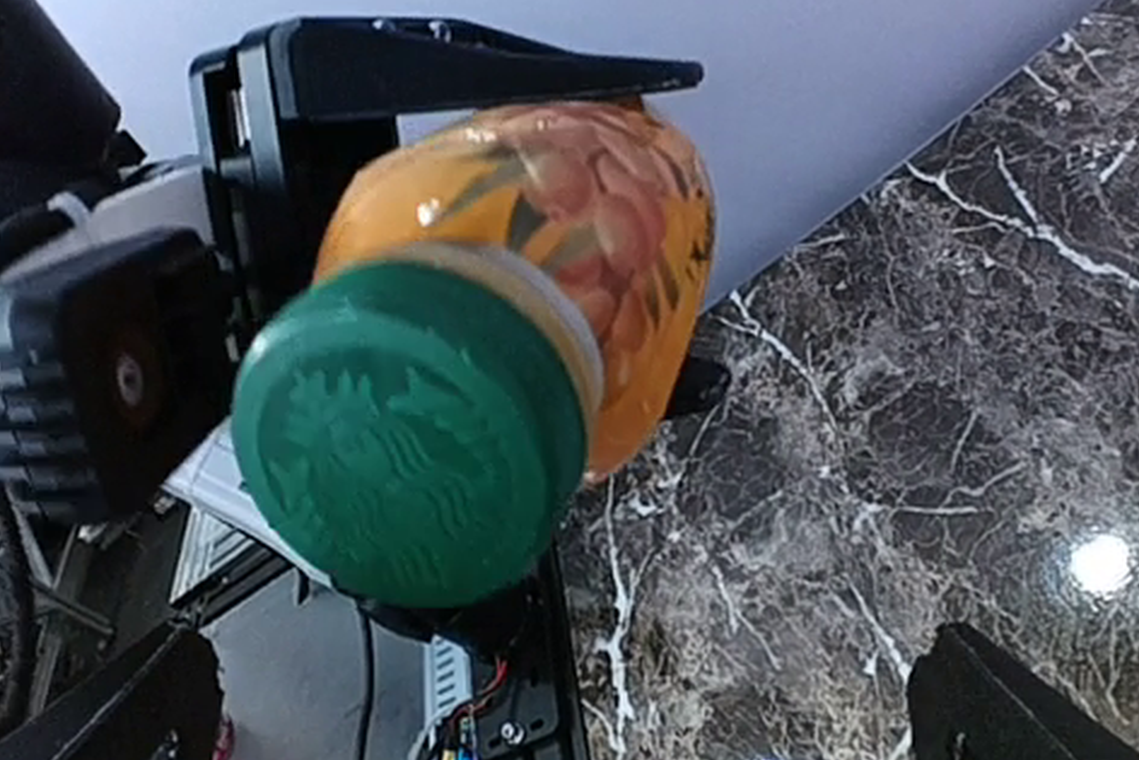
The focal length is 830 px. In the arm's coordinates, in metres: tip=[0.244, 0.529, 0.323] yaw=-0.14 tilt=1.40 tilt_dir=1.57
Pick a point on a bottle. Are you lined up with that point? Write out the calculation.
Bottle: pixel (479, 355)
Spot straight below the gripper: (568, 682)
Gap right in the image ≈ 0.019 m, after correcting for the viewing angle (in raw pixels, the point is left of the landing spot)
Gap up in the image ≈ 0.017 m
Image right, in the arm's axes = (cos(yaw), sin(yaw)) = (cos(-0.14), sin(-0.14)) = (0.990, -0.140)
Image up, in the arm's axes = (-sin(yaw), cos(yaw)) = (0.140, 0.990)
Move = gap right × image right + gap up × image up = 0.019 × (0.990, -0.140) + 0.017 × (0.140, 0.990) = (0.021, 0.014) m
New position = tip + move = (0.244, 0.529) + (0.021, 0.014) = (0.265, 0.543) m
Distance to move = √(0.021² + 0.014²) = 0.025 m
Lined up (within 0.02 m)? 0.025 ≥ 0.02, so no
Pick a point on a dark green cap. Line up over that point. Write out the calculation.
Dark green cap: pixel (409, 416)
Spot straight below the gripper: (568, 682)
Gap right in the image ≈ 0.010 m, after correcting for the viewing angle (in raw pixels, the point is left of the landing spot)
Gap up in the image ≈ 0.013 m
Image right, in the arm's axes = (cos(yaw), sin(yaw)) = (cos(-0.14), sin(-0.14)) = (0.990, -0.140)
Image up, in the arm's axes = (-sin(yaw), cos(yaw)) = (0.140, 0.990)
Move = gap right × image right + gap up × image up = 0.010 × (0.990, -0.140) + 0.013 × (0.140, 0.990) = (0.012, 0.011) m
New position = tip + move = (0.244, 0.529) + (0.012, 0.011) = (0.256, 0.540) m
Distance to move = √(0.012² + 0.011²) = 0.016 m
Lined up already (within 0.02 m)? 0.016 < 0.02, so yes
